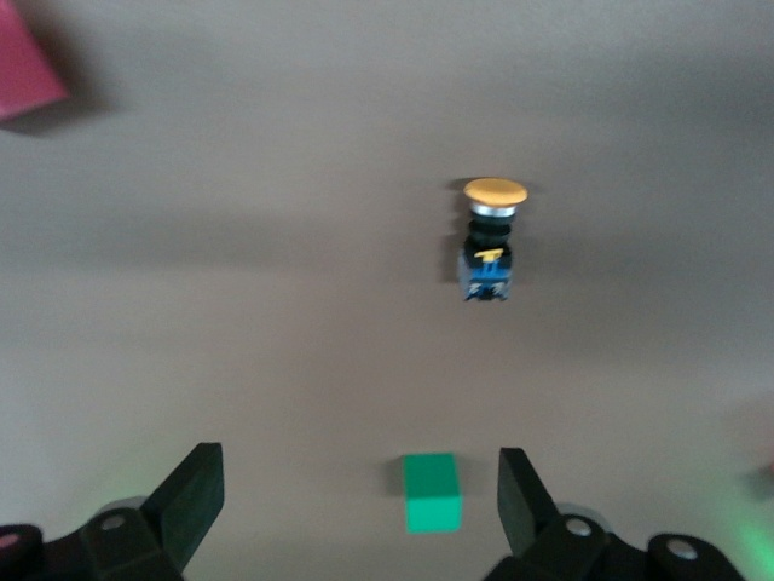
Q1. how much left or right till im lined up with the red cube near column 24, row 74
Report lengths in cm. A rough figure will do. Don't use digits.
A1. left: eighteen centimetres

Q2. Give the pixel coordinates of a button.
A2. column 490, row 242

